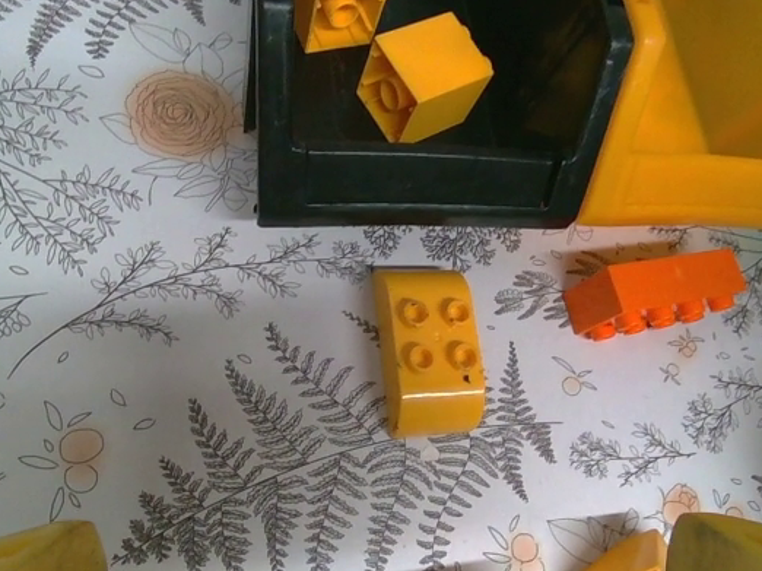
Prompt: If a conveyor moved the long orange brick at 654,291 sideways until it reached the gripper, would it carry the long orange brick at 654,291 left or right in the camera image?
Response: Left.

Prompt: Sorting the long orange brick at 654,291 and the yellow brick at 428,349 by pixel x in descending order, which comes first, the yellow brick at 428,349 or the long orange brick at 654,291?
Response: The long orange brick.

